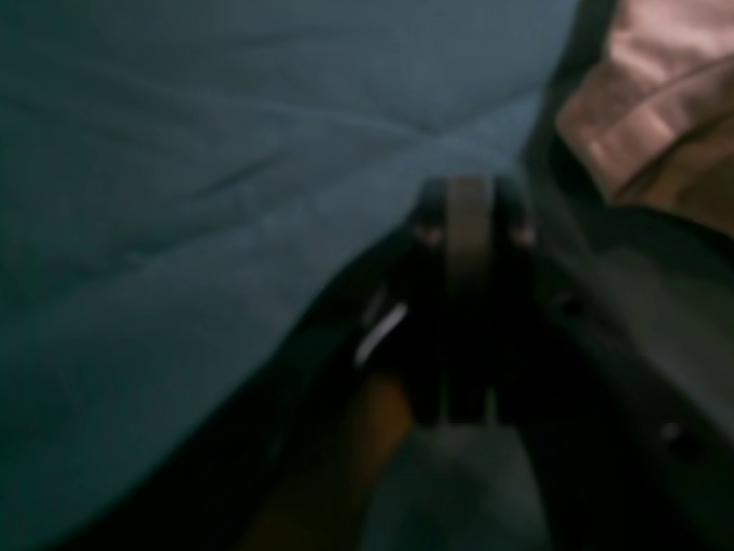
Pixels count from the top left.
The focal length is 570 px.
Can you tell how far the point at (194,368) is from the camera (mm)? Roughly 195 millimeters.
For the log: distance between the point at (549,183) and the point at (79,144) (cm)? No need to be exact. Roughly 16 centimeters in a straight line.
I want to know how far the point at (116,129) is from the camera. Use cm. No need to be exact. Close to 21 centimeters.
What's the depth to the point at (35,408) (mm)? I'd say 194 millimeters.
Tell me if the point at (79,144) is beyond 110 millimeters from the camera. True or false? True.
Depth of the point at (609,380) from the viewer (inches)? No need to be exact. 3 inches from the camera.
